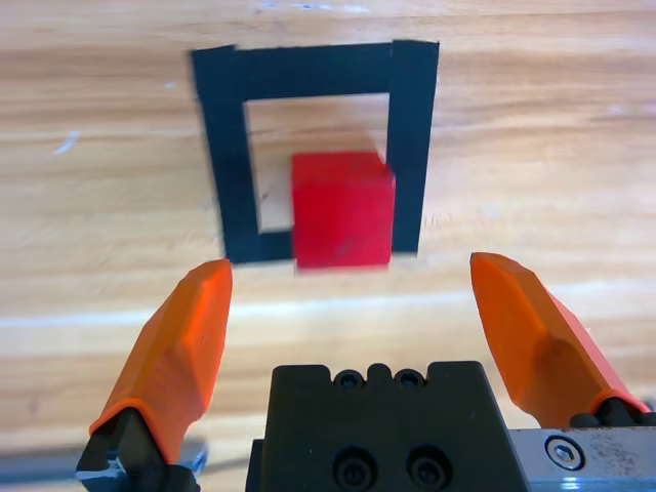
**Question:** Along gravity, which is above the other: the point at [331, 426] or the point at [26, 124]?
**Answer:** point at [331, 426]

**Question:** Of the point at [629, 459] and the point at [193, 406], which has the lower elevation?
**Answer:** point at [193, 406]

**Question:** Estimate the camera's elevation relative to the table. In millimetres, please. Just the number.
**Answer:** 183

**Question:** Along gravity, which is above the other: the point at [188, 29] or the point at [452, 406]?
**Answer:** point at [452, 406]

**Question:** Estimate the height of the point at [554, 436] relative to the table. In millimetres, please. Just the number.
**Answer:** 143

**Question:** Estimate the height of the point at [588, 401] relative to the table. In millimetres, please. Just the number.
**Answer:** 131

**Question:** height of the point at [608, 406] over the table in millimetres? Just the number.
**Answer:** 135

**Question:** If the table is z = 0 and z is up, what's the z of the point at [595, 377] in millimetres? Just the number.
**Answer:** 130

